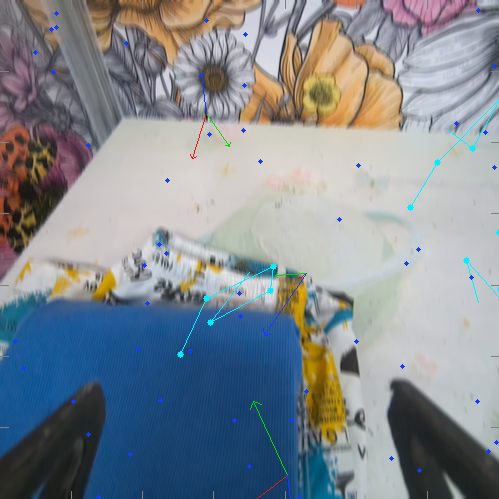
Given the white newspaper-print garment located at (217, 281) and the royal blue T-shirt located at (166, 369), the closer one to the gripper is the royal blue T-shirt.
